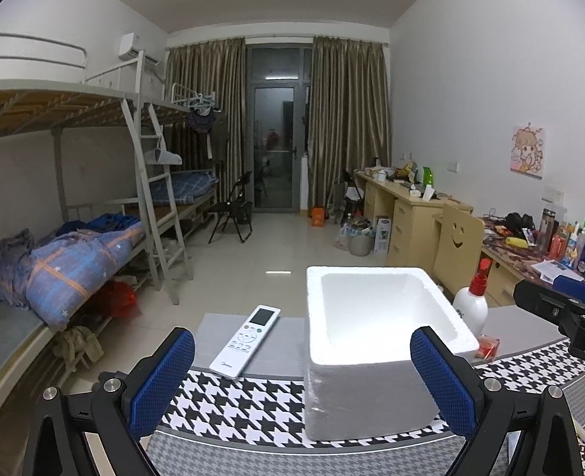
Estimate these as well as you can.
Q: the depth at the surface at (264, 190)?
A: Approximately 3.98 m
Q: I'd like the distance from the camera to the surface at (326, 103).
A: Approximately 3.34 m
Q: What distance is the surface at (173, 55) from the camera at?
A: Approximately 3.01 m
Q: Need the farther of the surface at (181, 174) and the surface at (307, 186) from the camera.
A: The surface at (307, 186)
Q: Between the surface at (411, 413) and the surface at (188, 86), which is nearer the lens?
A: The surface at (411, 413)
Q: The surface at (188, 86) and the surface at (264, 190): distance?
A: Approximately 2.06 m
